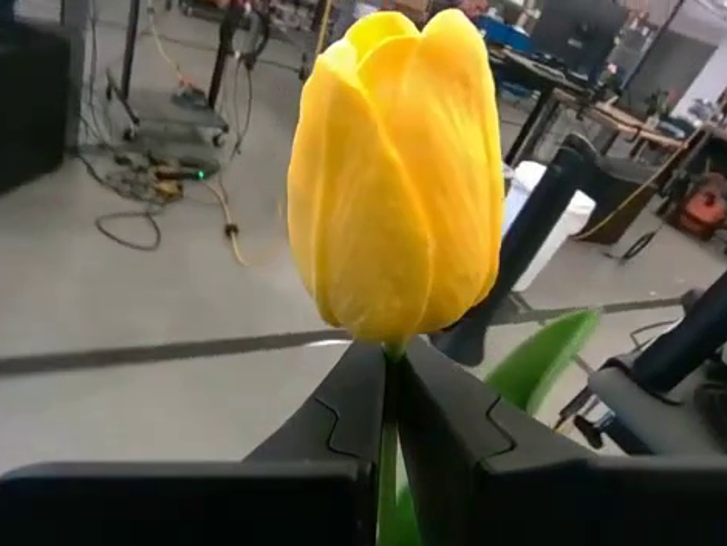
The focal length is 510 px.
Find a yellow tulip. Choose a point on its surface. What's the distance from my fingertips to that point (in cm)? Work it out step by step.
Where the fingertips would meet: at (398, 359), depth: about 10.9 cm
Yellow tulip: at (398, 170), depth: about 7.9 cm
Ahead = object depth - fingertip depth = 7.9 - 10.9 = -3.0 cm
Right of the fingertips: about -0.3 cm
Down from the fingertips: about -3.5 cm
Total distance = sqrt(ahead^2 + right^2 + down^2) = sqrt((-3.0)^2 + (-0.3)^2 + (-3.5)^2) = 4.6 cm
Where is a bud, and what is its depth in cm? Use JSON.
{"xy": [393, 201], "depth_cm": 8.0}
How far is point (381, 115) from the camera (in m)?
0.079
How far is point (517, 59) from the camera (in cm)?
362.5
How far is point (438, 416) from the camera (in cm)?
7.1
